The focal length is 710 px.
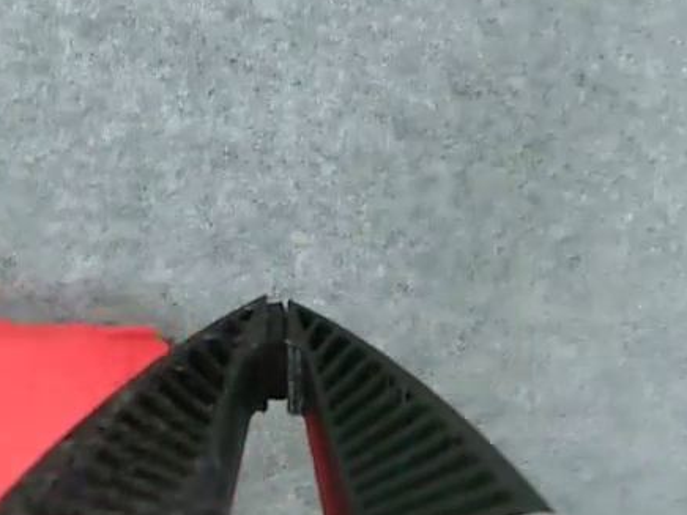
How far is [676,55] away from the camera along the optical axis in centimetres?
31.6

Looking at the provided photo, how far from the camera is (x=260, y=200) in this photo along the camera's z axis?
0.260 meters

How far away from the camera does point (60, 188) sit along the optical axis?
23.9 cm

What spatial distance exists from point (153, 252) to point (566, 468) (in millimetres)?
183

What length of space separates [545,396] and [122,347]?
0.166 meters

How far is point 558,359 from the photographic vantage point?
0.294 metres

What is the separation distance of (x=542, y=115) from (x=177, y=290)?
0.165 metres

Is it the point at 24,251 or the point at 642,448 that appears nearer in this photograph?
the point at 24,251

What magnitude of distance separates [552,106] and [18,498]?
26.5 centimetres

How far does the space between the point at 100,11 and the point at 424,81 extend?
0.124 meters

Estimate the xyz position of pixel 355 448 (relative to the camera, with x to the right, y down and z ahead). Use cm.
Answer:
(0.2, 2.5, 9.7)

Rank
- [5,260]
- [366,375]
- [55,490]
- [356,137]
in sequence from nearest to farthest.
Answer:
[55,490] < [366,375] < [5,260] < [356,137]

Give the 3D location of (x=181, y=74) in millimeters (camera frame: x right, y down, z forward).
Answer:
(-58, -66, 253)

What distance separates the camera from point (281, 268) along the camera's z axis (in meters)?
0.262

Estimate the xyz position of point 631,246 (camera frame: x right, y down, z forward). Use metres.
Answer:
(0.121, -0.005, 0.305)

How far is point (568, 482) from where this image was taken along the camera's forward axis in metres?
0.294

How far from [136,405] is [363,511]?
3.6cm

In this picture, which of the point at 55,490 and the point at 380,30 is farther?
the point at 380,30

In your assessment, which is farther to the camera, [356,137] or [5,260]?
[356,137]

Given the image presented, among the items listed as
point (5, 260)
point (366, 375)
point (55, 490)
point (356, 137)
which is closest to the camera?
point (55, 490)

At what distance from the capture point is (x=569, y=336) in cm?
29.6

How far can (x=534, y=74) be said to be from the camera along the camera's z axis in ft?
0.975

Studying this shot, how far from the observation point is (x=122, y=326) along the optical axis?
245 mm
